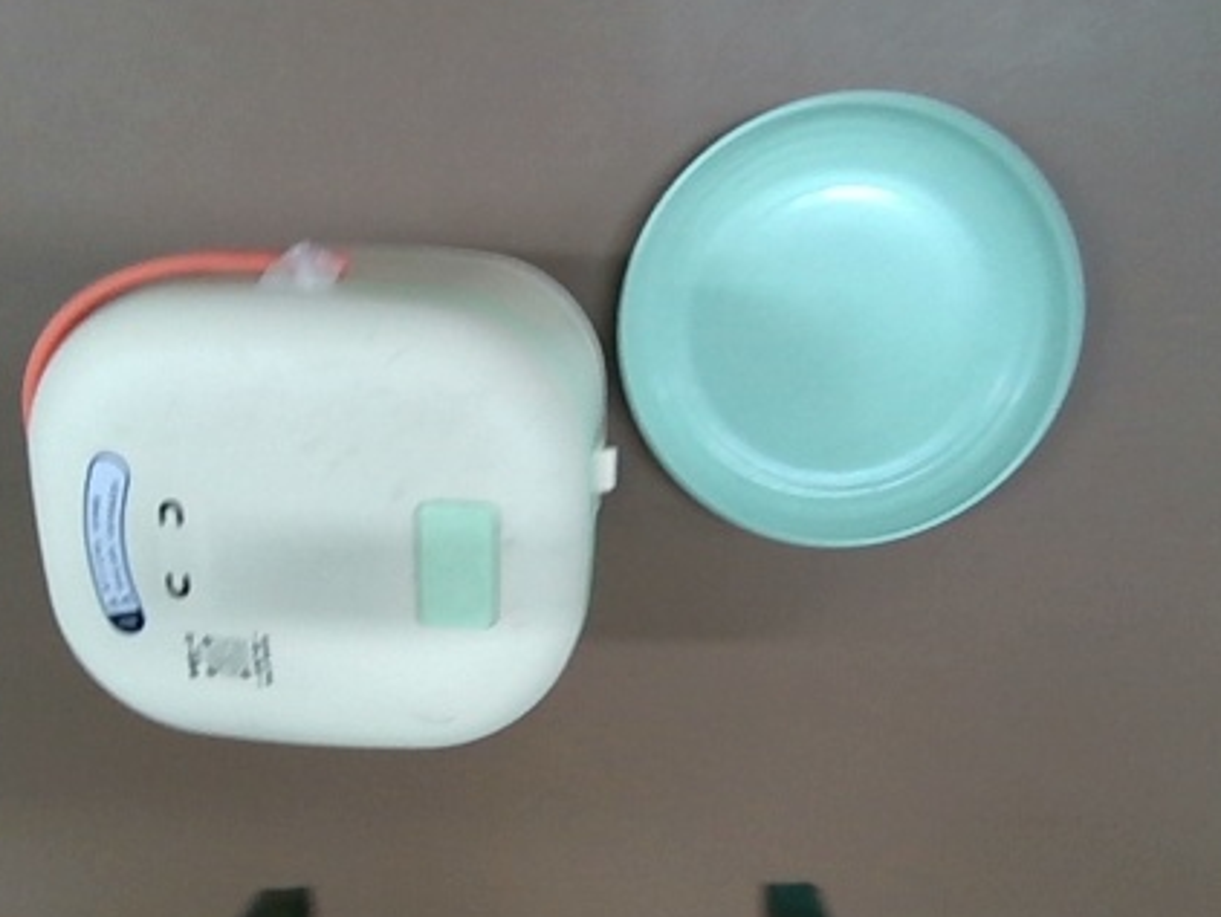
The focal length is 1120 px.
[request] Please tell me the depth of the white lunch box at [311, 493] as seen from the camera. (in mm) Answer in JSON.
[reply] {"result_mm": 356}
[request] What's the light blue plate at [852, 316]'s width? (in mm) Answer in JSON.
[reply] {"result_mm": 200}
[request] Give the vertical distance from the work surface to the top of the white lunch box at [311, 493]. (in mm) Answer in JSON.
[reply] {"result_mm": 187}
